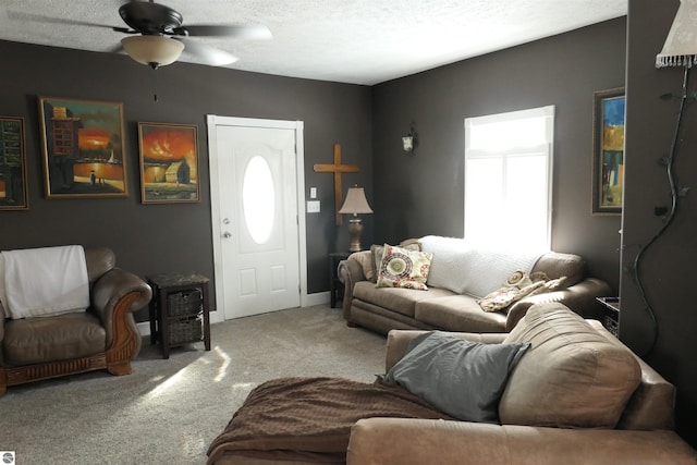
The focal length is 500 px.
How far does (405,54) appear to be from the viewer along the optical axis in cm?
457

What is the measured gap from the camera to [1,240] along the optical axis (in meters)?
4.07

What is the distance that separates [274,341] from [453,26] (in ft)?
9.80

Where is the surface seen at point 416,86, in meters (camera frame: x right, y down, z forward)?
(0.73, -1.57, 5.39)

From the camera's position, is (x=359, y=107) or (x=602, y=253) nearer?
(x=602, y=253)

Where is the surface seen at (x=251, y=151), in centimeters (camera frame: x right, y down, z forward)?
(-101, -84, 519)

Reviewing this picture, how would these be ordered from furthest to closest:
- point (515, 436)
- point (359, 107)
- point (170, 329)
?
point (359, 107), point (170, 329), point (515, 436)

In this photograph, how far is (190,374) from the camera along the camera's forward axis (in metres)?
3.75

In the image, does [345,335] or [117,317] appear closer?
[117,317]

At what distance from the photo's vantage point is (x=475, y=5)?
3301 mm

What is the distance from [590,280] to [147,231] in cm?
382

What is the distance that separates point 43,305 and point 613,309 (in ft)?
13.3

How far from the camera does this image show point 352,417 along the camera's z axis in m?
1.85

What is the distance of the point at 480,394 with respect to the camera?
1854 mm

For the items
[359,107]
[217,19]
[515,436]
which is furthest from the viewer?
[359,107]

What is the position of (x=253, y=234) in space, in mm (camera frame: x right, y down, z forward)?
(-1005, 23, 5281)

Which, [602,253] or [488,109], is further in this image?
[488,109]

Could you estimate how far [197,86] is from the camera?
4.86 meters

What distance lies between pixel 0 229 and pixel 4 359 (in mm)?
1242

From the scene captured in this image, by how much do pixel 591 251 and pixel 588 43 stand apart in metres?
1.58

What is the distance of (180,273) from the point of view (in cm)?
457

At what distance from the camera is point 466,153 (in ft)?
15.9

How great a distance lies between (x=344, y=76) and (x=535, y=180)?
240 cm
